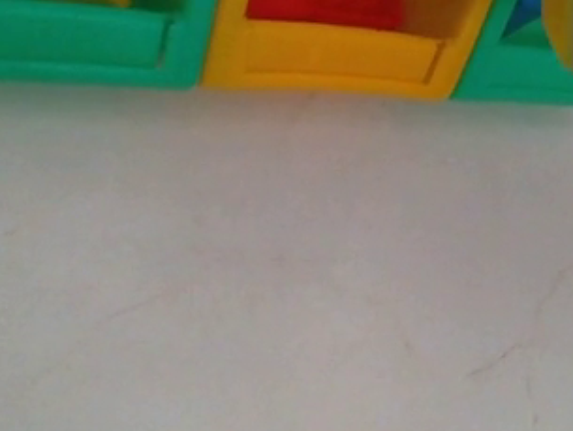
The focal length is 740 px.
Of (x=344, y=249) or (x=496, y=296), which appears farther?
(x=496, y=296)

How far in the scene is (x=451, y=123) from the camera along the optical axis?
1.214ft

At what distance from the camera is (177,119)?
0.304 m

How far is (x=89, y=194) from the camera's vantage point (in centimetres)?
28.2

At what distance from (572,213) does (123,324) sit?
0.249m

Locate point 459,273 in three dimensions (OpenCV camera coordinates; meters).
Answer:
(0.083, 0.028, 0.351)

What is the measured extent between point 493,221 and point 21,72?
0.760ft

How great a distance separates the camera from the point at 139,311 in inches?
11.05

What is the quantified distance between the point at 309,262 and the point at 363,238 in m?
0.031

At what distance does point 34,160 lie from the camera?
275 millimetres

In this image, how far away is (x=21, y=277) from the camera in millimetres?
265

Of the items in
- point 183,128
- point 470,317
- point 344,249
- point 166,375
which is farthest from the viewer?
point 470,317

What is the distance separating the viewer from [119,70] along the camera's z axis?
261 millimetres

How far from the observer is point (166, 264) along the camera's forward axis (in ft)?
0.948

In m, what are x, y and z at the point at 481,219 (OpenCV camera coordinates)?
(0.098, 0.002, 0.365)

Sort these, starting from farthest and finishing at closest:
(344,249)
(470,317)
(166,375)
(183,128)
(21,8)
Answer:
(470,317) → (344,249) → (183,128) → (166,375) → (21,8)

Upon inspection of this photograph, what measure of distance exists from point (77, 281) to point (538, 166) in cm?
24.7

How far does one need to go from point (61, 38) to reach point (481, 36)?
6.82 inches

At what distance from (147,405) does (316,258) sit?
0.092 metres

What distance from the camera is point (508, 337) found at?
35.6 cm

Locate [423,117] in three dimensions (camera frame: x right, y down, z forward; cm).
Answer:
(6.8, -4.9, 36.2)

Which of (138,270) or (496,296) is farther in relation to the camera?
(496,296)

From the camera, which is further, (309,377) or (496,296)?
(496,296)
